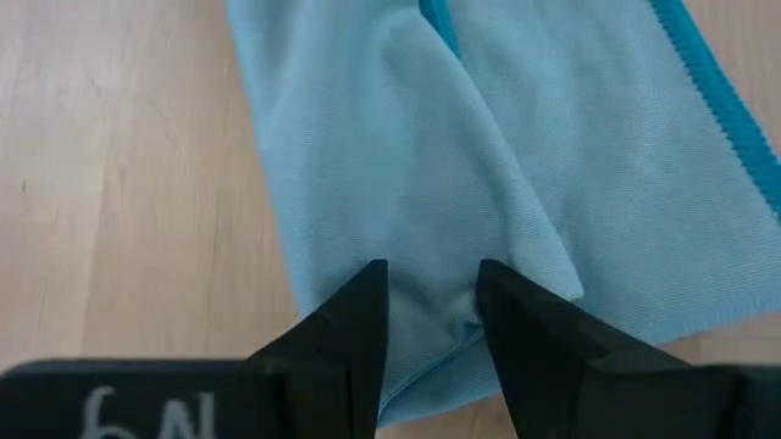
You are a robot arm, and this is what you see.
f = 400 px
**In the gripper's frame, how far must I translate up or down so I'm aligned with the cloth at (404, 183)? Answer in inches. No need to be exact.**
up by 1 inch

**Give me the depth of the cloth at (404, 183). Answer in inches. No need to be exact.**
5 inches

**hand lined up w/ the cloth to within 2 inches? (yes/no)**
yes

